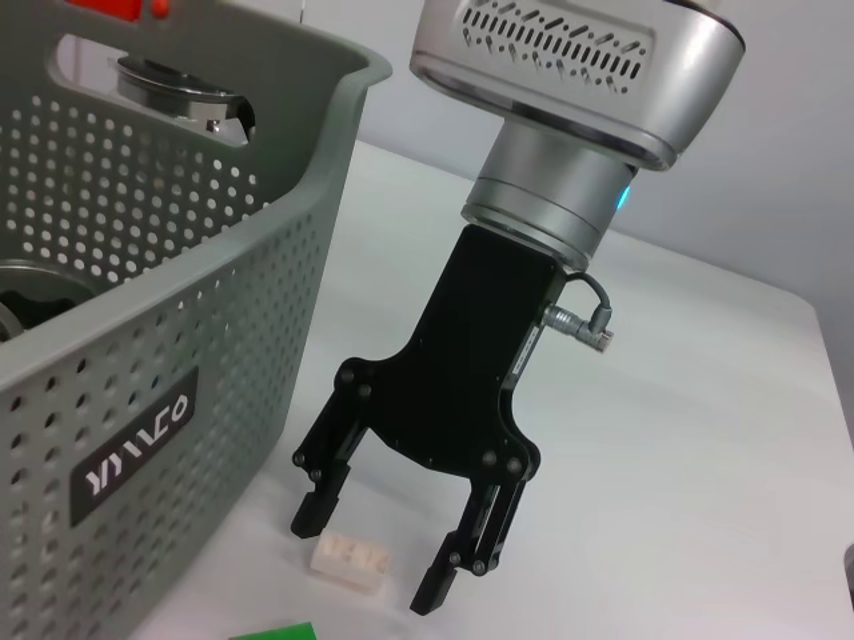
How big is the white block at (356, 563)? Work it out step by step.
Actual span ≈ 3.2 cm
Edge pixels: (314, 548), (384, 574)
Apparent span = √((384 − 314)² + (574 − 548)²) = 75 px
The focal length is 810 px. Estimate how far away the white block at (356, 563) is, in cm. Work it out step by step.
Depth = focal length × actual span ÷ apparent span = 810 × 3.2 ÷ 75 = 34.6 cm
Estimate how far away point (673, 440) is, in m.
0.507
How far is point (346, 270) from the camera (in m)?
0.600
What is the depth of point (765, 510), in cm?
46.7
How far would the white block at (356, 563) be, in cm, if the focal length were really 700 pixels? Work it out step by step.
Depth = focal length × actual span ÷ apparent span = 700 × 3.2 ÷ 75 = 29.9 cm
